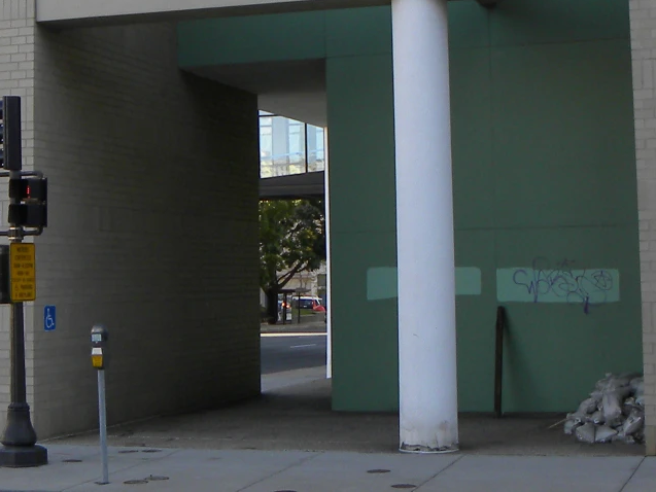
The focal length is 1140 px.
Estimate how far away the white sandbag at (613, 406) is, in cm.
1225.0
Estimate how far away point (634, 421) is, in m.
11.891
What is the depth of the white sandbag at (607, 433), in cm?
1198.4
